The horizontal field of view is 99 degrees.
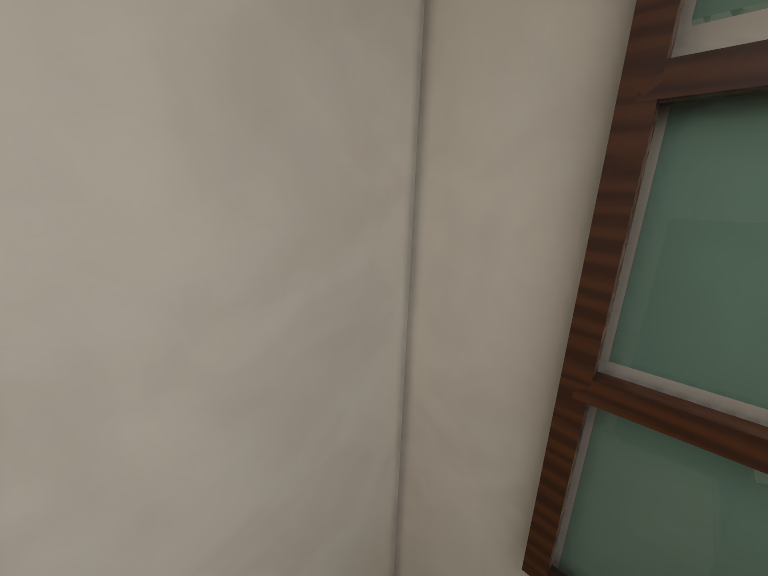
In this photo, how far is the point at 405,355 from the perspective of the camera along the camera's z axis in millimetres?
1181

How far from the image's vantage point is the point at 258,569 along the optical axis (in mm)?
886

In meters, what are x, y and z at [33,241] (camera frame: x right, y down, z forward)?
(-0.487, -0.065, 0.456)

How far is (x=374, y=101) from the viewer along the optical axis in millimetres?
837

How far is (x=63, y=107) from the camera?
1.476 feet

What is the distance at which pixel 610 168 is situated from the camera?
61.9 cm

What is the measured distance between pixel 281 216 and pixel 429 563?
4.701 ft

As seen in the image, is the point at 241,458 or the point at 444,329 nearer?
the point at 241,458

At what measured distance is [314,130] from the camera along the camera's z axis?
73.2 cm

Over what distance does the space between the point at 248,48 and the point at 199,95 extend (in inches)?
5.29

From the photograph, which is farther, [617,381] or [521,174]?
[521,174]

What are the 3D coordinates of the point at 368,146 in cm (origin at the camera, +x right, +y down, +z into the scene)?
(-4.0, -36.8, 85.3)

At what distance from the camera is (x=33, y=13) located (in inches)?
16.32

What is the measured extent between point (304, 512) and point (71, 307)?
82.6 centimetres

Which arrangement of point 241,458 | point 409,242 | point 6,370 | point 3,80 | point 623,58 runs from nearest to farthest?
1. point 3,80
2. point 6,370
3. point 623,58
4. point 241,458
5. point 409,242

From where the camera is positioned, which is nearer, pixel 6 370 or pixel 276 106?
pixel 6 370

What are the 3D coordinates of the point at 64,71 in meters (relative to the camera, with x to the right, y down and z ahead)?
(-0.432, -0.293, 0.444)

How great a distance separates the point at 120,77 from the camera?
0.485 m

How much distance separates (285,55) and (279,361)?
2.159ft

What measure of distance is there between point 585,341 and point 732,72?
49.6 centimetres

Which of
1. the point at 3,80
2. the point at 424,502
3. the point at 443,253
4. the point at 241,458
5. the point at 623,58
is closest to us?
the point at 3,80

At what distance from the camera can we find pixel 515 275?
2.797 feet

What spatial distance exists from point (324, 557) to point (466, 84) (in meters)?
1.497
